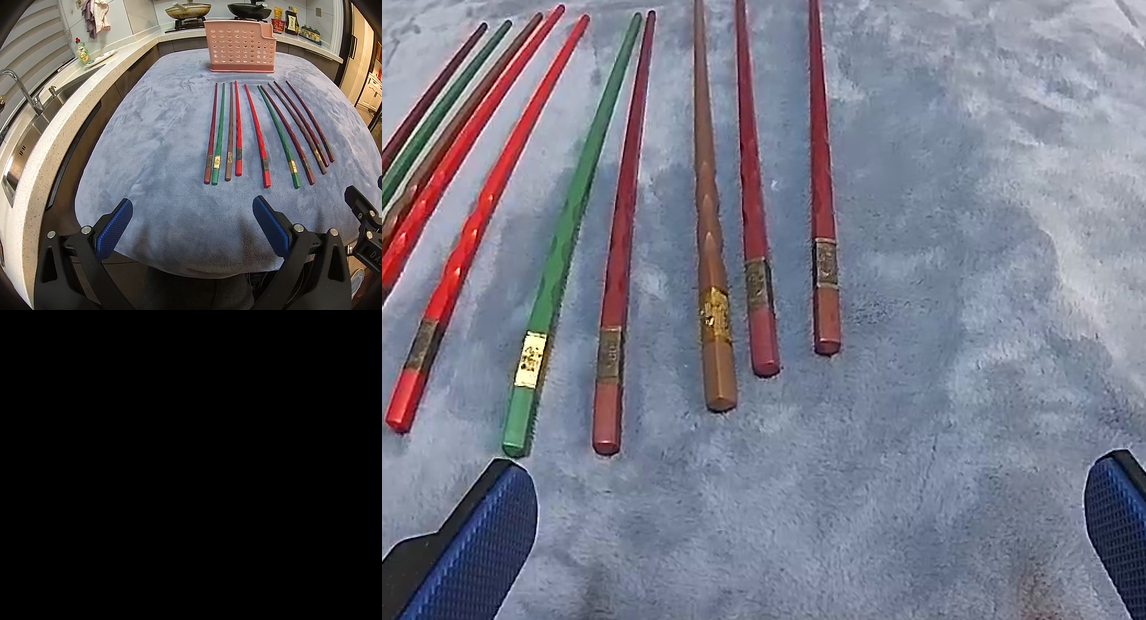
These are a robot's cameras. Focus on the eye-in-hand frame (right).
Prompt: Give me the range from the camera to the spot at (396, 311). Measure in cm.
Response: About 21.8 cm

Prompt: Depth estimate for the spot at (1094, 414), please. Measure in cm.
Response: About 17.3 cm

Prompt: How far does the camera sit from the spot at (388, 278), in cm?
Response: About 22.5 cm

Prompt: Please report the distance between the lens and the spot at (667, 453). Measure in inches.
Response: About 7.1 in

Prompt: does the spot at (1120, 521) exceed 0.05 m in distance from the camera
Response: Yes

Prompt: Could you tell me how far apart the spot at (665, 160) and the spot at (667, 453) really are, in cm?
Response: About 12.0 cm

